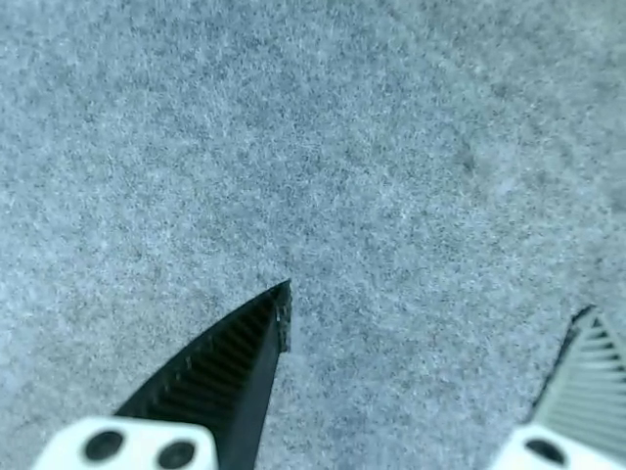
Prompt: What's the distance from my viewpoint to the surface at (222, 255)? Reply in plain English.
Response: The depth of the surface at (222, 255) is 172mm.

Prompt: Distance from camera to the surface at (342, 352): does it exceed 290mm? Answer yes or no.
Response: no

Prompt: Is it more than 100mm from the camera to the surface at (266, 254)? Answer yes or no.
Response: yes

Prompt: What is the distance between the camera and the surface at (368, 208)? Reply in plain English.
Response: The estimated depth of the surface at (368, 208) from the camera is 161mm.

Prompt: Is the surface at (541, 455) set back farther from the camera than the surface at (14, 71)? Answer yes or no.
Response: no

Prompt: The surface at (107, 359) is how far from the camera? Reply in plain English.
Response: In camera coordinates, the surface at (107, 359) has a depth of 186mm.

Prompt: Please compute the straight-line distance between the surface at (266, 254) and the surface at (107, 359). Reply in plain English.
Response: The segment joining the surface at (266, 254) and the surface at (107, 359) has a length of 83mm.

